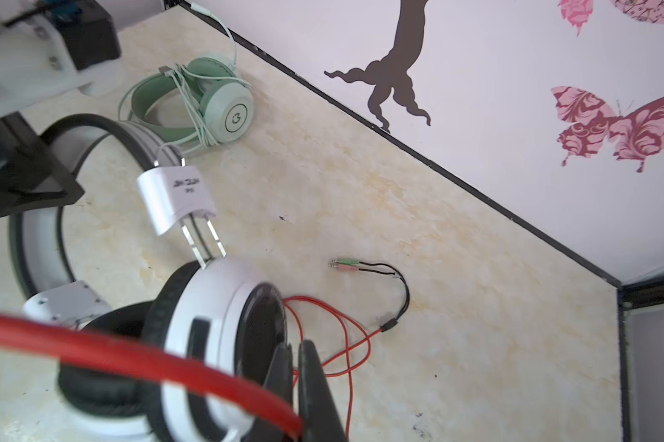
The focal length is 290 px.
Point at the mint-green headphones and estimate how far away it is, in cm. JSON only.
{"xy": [214, 93], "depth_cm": 46.0}
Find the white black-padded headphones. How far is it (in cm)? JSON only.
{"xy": [214, 316], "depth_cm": 14.5}
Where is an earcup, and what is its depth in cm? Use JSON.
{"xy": [101, 393], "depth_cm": 14.9}
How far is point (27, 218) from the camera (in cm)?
21.5
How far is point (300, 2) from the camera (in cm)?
58.9
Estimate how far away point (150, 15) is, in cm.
73.9
